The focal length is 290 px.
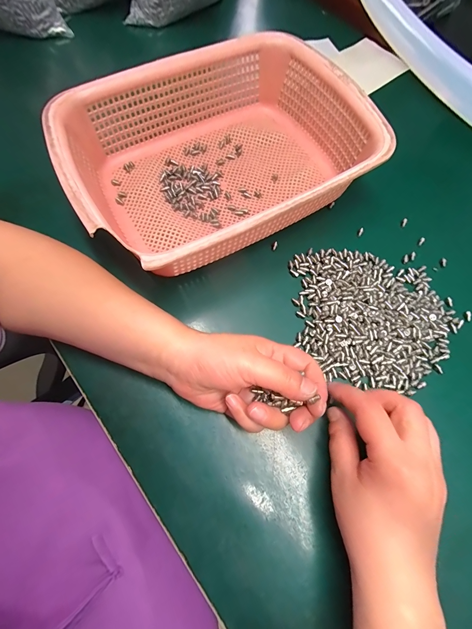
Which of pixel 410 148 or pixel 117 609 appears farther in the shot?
pixel 410 148

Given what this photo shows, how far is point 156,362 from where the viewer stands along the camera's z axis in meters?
0.227

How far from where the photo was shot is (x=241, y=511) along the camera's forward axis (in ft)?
0.760

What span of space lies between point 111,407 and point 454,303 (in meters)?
0.353

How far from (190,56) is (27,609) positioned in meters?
0.459

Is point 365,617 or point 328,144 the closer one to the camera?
point 365,617

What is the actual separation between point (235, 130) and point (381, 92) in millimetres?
230

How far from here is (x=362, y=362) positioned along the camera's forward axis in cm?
27.1

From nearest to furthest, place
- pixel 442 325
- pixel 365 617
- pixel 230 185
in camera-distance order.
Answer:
pixel 365 617 → pixel 442 325 → pixel 230 185

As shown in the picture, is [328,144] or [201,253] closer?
[201,253]

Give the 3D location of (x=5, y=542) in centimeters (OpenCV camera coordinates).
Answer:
(-13.1, 13.0, 16.5)

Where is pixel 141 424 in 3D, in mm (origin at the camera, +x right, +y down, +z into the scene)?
(-81, 94, 249)

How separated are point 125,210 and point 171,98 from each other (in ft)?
0.453

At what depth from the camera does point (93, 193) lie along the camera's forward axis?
27.6 cm

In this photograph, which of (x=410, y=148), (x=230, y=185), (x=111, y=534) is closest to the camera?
(x=111, y=534)

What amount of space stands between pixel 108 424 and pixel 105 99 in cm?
31.7

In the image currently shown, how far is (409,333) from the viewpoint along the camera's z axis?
0.279 meters

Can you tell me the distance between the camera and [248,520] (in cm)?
23.0

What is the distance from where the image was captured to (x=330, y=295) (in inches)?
11.61

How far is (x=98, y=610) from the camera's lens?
0.586ft

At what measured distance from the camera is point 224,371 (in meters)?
0.206

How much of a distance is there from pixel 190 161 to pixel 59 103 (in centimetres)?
13.7

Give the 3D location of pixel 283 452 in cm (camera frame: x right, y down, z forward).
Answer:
(4.1, 11.8, 24.9)
